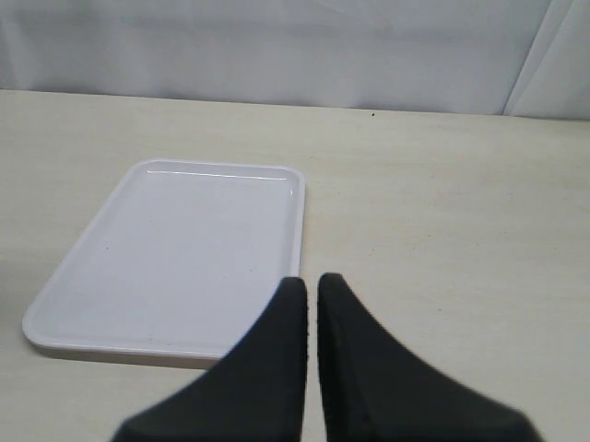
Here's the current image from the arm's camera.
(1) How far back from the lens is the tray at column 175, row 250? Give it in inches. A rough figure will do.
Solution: It's 16 in away.
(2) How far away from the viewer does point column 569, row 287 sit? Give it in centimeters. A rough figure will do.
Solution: Estimated at 38 cm.
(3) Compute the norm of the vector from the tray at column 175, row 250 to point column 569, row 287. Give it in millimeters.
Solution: It's about 336 mm.
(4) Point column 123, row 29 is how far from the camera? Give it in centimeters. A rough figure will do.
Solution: Around 64 cm.
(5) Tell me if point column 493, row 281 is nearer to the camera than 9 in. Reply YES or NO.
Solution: NO
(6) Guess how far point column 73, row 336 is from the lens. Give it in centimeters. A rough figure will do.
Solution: The depth is 32 cm.
